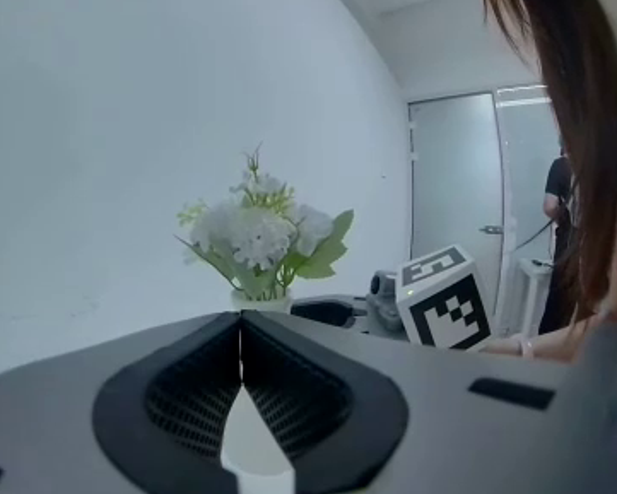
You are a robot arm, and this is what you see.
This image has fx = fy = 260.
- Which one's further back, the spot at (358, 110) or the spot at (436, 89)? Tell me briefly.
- The spot at (436, 89).
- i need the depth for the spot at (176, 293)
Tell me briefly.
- The depth is 608 millimeters.
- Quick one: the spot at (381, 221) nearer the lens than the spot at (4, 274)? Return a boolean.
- false
